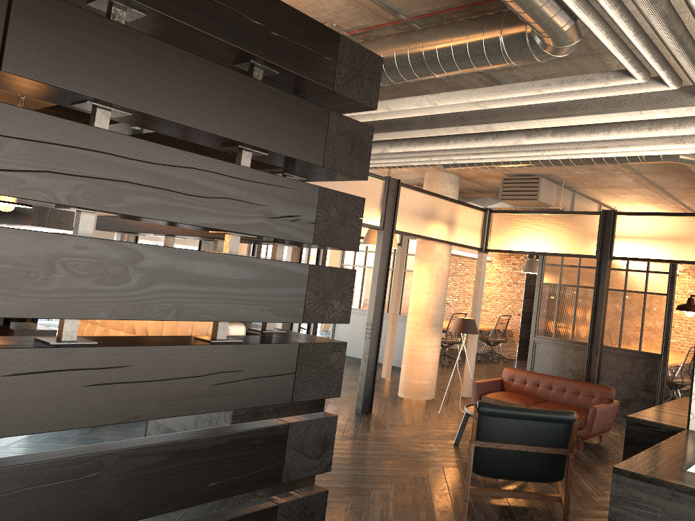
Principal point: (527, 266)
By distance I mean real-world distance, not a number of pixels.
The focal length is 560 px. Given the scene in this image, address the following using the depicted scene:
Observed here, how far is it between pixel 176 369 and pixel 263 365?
1.24 feet

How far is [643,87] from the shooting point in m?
3.05

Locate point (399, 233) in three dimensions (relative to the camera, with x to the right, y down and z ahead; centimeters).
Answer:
(-152, -39, 676)

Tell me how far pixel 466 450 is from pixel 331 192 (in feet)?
11.1

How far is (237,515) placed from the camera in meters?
2.53

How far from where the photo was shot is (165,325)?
3032 mm

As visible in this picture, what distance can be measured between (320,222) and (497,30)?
1321 millimetres

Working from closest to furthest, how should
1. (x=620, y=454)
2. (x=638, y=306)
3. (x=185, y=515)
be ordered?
(x=185, y=515)
(x=620, y=454)
(x=638, y=306)

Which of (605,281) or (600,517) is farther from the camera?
(605,281)

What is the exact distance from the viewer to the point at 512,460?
3920mm

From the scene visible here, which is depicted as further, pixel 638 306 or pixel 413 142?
pixel 638 306

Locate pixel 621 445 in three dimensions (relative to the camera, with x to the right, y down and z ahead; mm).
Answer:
(1063, 1998, 6293)

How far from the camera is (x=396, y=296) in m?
9.04

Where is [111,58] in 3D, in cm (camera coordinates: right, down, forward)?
(-148, -74, 200)

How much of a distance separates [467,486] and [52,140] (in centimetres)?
296

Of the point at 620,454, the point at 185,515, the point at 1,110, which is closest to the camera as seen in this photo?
the point at 1,110

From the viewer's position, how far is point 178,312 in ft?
7.39

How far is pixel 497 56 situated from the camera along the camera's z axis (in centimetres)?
295

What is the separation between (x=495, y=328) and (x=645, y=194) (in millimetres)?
5815

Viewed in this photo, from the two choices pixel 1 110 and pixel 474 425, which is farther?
pixel 474 425

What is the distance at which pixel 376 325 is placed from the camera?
21.6ft

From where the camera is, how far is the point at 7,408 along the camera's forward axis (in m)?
1.83

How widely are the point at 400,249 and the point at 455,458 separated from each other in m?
4.62
